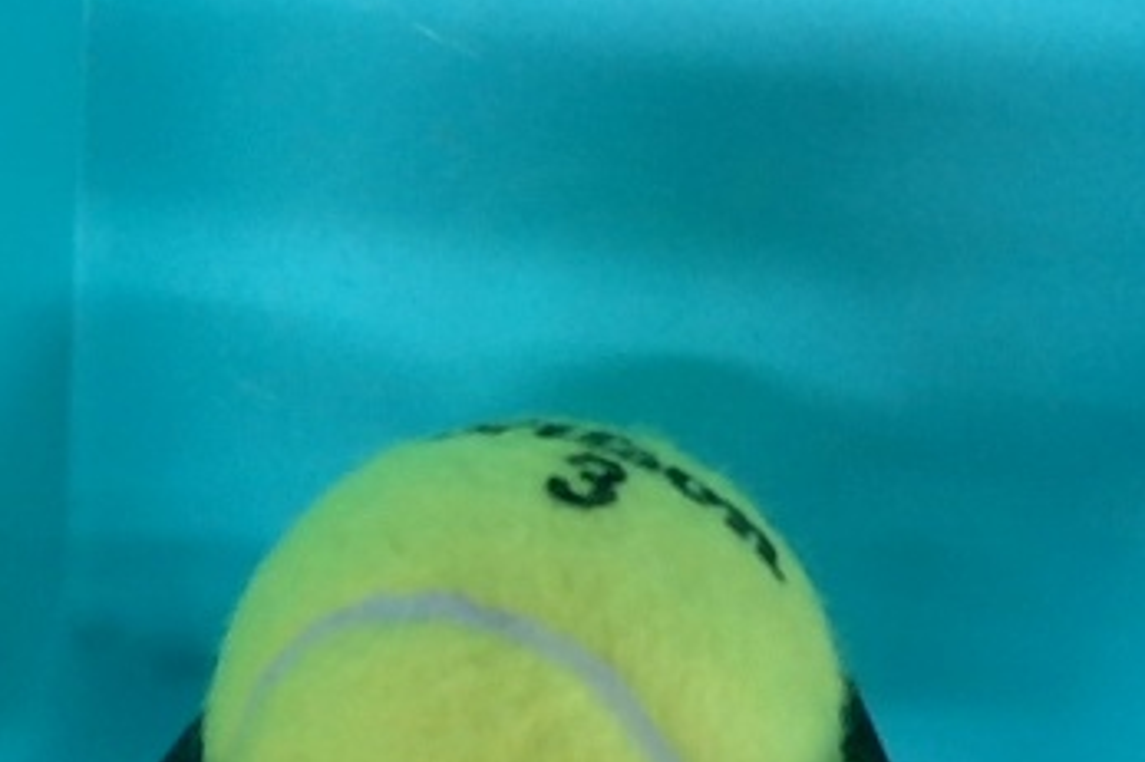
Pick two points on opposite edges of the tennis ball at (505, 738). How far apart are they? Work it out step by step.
Real size ≈ 6.1 cm
Edge pixels: (206, 738), (839, 738)
Apparent size = 839 - 206 = 633 px
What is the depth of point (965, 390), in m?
0.192
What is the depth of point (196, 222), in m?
0.182
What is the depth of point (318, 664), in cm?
11.4
